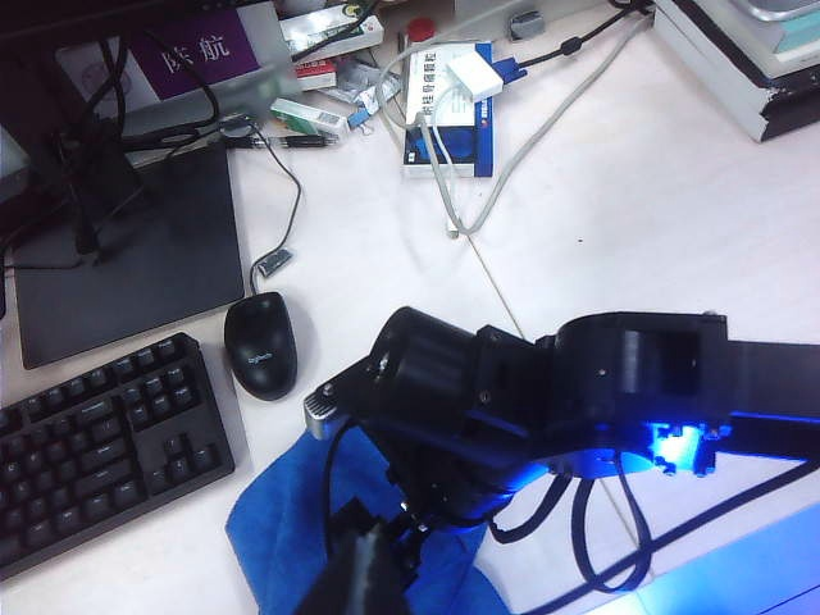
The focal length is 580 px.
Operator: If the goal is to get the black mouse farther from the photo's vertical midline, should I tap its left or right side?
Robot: right
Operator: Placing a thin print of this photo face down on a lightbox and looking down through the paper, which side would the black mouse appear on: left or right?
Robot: right
